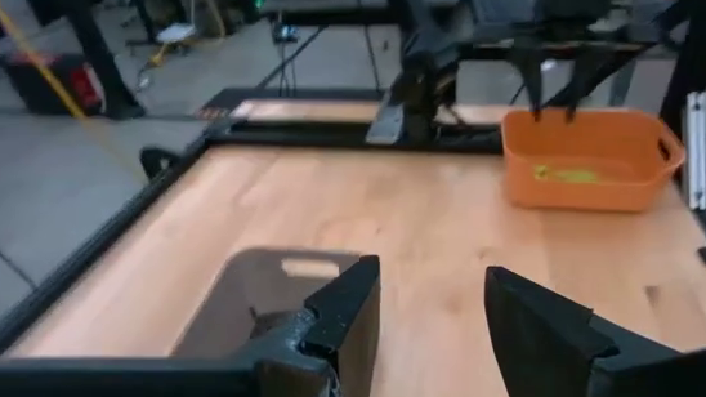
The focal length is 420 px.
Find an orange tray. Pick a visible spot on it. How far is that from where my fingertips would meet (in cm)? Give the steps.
Where the fingertips would meet: pixel (432, 282), depth: about 11.0 cm
Orange tray: pixel (598, 161), depth: about 60.5 cm
Ahead = object depth - fingertip depth = 60.5 - 11.0 = 49.5 cm
Right of the fingertips: about 28.8 cm
Down from the fingertips: about -8.9 cm
Distance = sqrt(ahead^2 + right^2 + down^2) = sqrt(49.5^2 + 28.8^2 + (-8.9)^2) = 58.0 cm
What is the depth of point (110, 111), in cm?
308.7
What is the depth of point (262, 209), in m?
0.582
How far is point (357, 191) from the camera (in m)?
0.602
